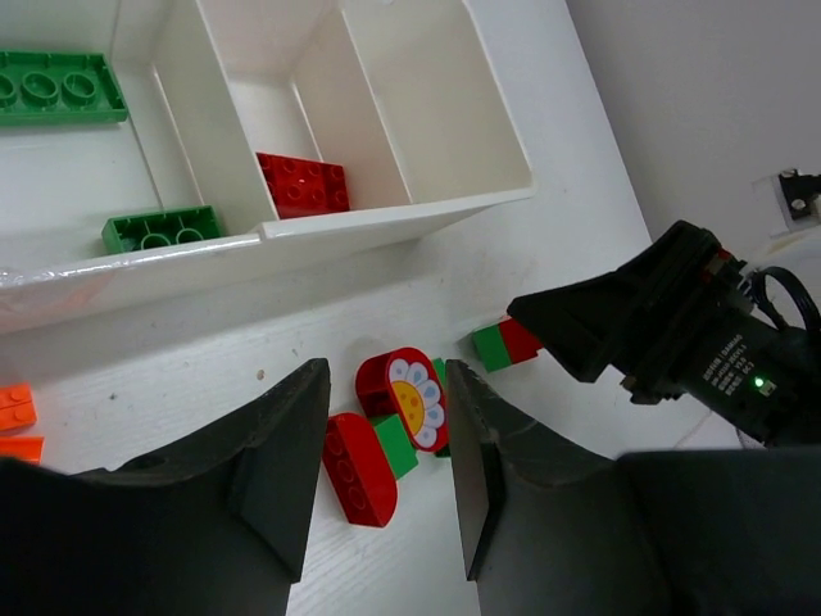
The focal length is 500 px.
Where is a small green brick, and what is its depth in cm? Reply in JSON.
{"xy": [489, 340], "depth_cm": 35.9}
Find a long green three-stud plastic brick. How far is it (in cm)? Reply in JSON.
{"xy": [46, 89], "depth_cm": 22.7}
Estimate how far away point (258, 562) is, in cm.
8.0
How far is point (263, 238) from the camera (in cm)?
18.5
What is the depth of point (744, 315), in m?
0.27
